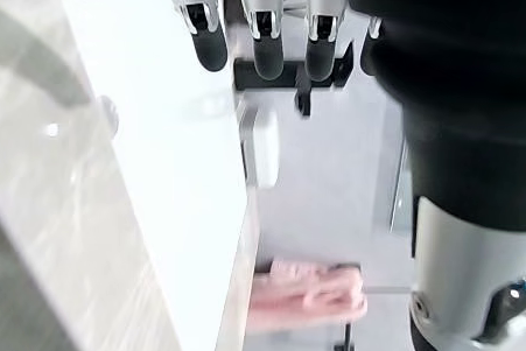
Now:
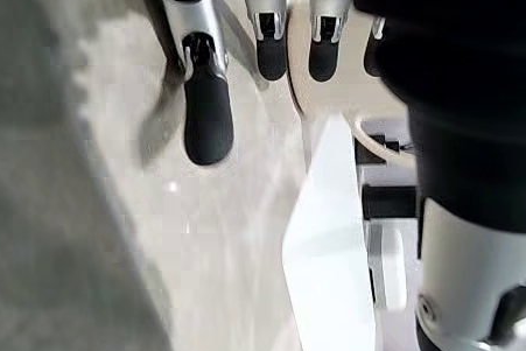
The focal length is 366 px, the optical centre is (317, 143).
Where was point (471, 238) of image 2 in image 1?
on the gripper
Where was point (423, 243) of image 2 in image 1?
on the gripper
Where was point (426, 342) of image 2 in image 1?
on the gripper
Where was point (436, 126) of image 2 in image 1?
on the gripper
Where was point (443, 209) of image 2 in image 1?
on the gripper
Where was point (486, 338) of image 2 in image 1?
on the gripper
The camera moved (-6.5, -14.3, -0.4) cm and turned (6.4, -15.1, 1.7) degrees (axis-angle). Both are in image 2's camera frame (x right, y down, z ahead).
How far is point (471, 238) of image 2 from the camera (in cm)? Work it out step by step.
Same point in image 1: it moves with the camera, so can't triangulate
Depth ≈ 9.2 cm
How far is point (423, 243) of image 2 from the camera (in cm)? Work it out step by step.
Same point in image 1: it moves with the camera, so can't triangulate
Depth ≈ 10.9 cm
